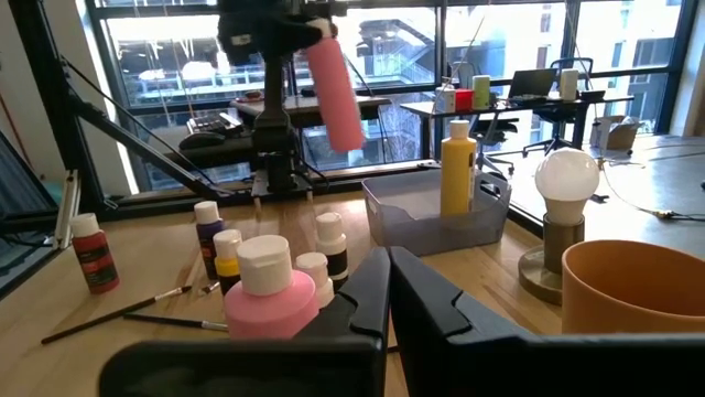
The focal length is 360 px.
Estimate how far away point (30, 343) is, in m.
0.371
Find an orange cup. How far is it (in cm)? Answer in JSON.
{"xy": [632, 281], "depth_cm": 24.8}
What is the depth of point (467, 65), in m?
3.136
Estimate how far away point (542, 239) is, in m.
0.521
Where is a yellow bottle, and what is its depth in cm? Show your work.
Position in the image: (458, 149)
Opposite edges: (457, 214), (459, 121)
Size in the image = √((459 - 457)² + (214 - 121)²) = 93 px
Physical size ≈ 13.1 cm
Distance from the camera = focal length · physical size / size in the image = 360 · 13.1 / 93 = 50.7 cm
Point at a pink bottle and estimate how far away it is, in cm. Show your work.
Position in the image: (270, 301)
Opposite edges: (232, 287), (315, 285)
Size in the image = √((315 - 232)² + (287 - 285)²) = 83 px
Physical size ≈ 4.4 cm
Distance from the camera = focal length · physical size / size in the image = 360 · 4.4 / 83 = 19.1 cm
